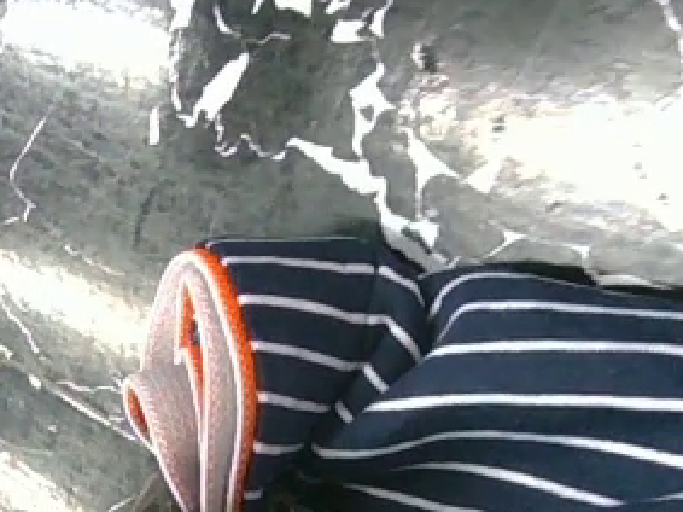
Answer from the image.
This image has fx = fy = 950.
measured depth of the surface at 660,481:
10.8 cm.
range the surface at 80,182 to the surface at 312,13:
6.0 cm.
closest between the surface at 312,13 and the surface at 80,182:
The surface at 312,13.
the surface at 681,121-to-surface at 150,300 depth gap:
5.4 cm.
